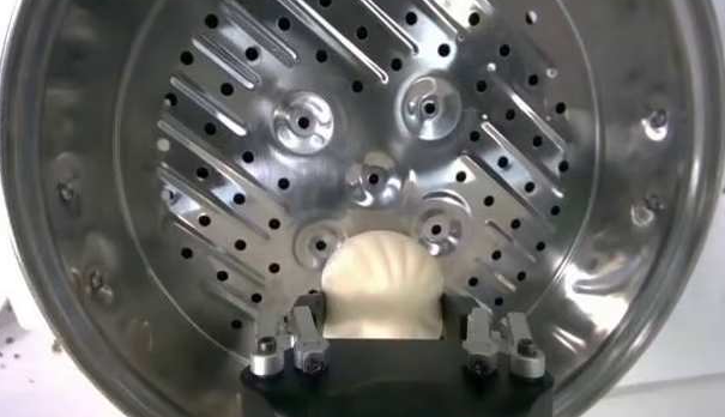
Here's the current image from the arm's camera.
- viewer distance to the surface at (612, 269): 8.6 inches.
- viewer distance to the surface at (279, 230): 9.2 inches.
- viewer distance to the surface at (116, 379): 6.8 inches.
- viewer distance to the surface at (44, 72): 5.8 inches.
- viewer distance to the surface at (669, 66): 6.9 inches.
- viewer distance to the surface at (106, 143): 7.8 inches.
